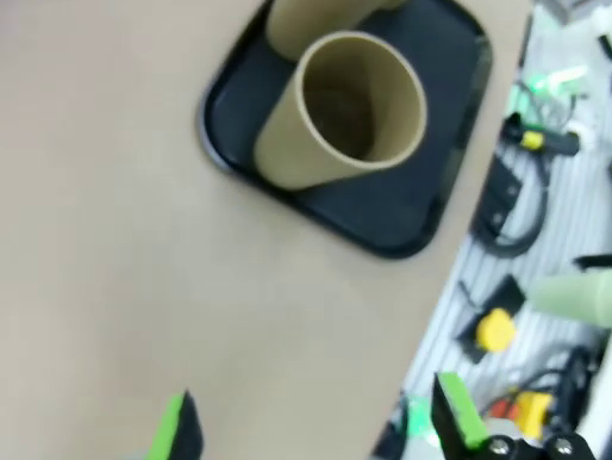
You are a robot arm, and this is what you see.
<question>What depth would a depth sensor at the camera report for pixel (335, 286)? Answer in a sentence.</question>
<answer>Pixel (335, 286) sits about 40.9 centimetres away.</answer>
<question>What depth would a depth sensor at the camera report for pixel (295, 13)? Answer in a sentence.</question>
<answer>Pixel (295, 13) sits about 32.6 centimetres away.</answer>
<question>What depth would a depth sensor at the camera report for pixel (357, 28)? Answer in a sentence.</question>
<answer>Pixel (357, 28) sits about 43.3 centimetres away.</answer>
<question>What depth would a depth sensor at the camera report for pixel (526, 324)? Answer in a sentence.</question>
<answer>Pixel (526, 324) sits about 68.2 centimetres away.</answer>
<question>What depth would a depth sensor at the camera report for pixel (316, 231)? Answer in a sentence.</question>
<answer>Pixel (316, 231) sits about 40.7 centimetres away.</answer>
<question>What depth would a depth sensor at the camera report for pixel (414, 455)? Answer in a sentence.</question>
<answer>Pixel (414, 455) sits about 52.6 centimetres away.</answer>
